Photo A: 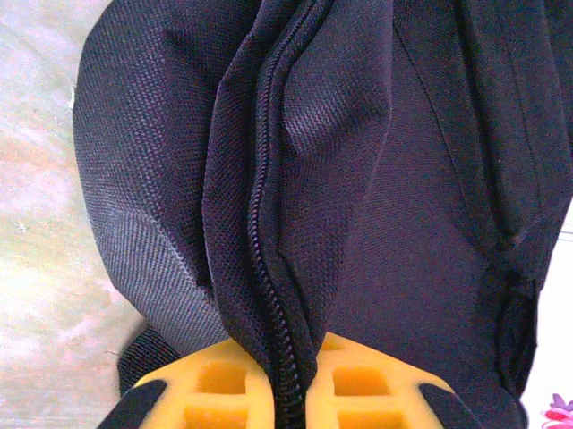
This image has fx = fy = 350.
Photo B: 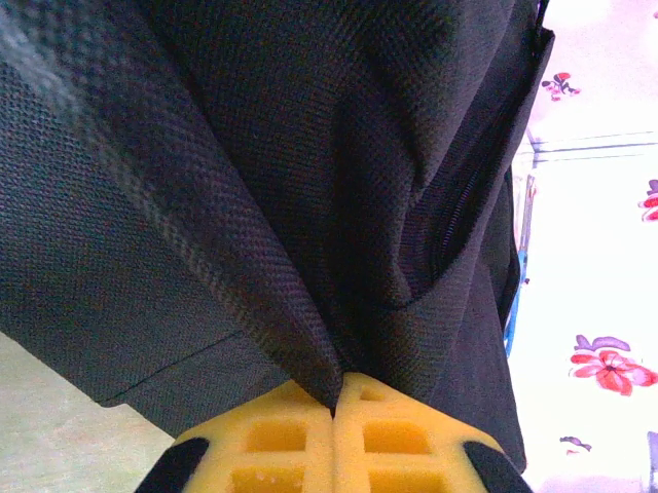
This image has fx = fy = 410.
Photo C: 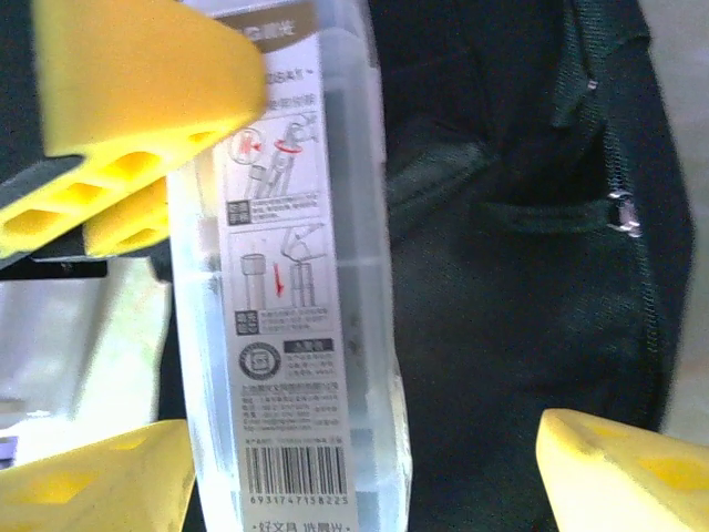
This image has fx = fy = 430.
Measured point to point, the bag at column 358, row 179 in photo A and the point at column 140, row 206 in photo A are 0.050 m apart.
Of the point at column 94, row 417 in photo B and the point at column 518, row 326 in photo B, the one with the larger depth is the point at column 518, row 326 in photo B.
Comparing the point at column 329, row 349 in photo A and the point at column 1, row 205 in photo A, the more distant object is the point at column 1, row 205 in photo A.
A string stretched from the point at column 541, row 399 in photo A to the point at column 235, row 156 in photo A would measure 0.834 m.
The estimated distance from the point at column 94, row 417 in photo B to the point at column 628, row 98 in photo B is 0.717 m.
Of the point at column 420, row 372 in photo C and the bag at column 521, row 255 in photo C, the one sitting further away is the point at column 420, row 372 in photo C.
